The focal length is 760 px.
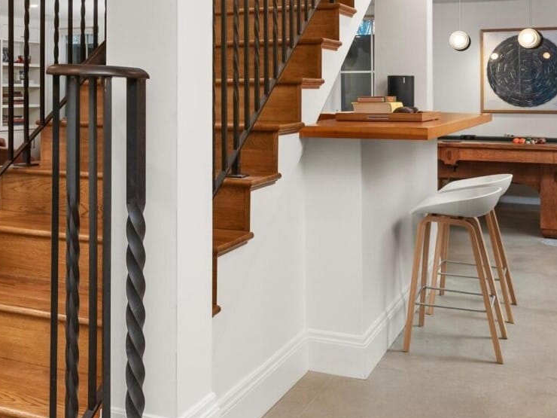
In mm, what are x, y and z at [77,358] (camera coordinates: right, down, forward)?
(-463, 341, 1745)

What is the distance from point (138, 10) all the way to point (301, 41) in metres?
1.97

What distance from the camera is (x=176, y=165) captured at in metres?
1.85

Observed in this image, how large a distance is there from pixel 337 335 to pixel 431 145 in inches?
79.6

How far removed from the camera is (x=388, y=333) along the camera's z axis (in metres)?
4.05

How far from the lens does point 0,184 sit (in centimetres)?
328

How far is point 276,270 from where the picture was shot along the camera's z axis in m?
3.28

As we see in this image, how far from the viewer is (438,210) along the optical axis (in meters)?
3.91

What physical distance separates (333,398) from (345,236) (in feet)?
2.32

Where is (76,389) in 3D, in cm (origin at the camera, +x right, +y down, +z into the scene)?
(-48, 42, 179)

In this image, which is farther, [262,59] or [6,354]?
[262,59]

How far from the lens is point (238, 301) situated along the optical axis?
2898mm

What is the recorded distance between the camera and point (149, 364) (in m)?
1.92

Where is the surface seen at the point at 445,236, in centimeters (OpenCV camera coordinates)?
(96, 15, 465)

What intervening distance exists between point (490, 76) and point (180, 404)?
8.07 meters

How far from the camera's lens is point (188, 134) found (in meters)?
1.89

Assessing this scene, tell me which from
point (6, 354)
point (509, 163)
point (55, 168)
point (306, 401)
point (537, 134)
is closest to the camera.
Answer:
point (55, 168)

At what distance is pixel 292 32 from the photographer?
359 cm

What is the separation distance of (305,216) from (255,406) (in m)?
0.93

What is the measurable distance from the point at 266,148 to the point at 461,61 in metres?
6.74

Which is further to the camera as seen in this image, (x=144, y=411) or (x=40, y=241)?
(x=40, y=241)

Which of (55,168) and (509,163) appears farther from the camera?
(509,163)

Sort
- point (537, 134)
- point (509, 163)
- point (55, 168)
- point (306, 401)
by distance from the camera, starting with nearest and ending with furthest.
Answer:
point (55, 168), point (306, 401), point (509, 163), point (537, 134)
